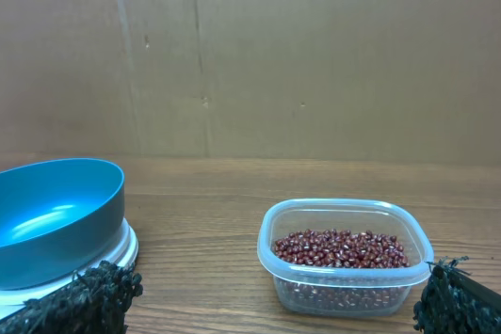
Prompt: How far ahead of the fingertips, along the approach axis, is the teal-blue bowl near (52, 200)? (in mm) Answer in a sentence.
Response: To be level with the teal-blue bowl near (52, 200), the gripper must still advance 247 mm.

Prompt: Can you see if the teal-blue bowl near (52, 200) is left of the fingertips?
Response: yep

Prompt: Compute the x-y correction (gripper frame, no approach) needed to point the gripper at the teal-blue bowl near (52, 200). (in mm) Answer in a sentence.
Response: To line the gripper up with the teal-blue bowl near (52, 200) in its own frame, it should move 282 mm to the left and 120 mm down.

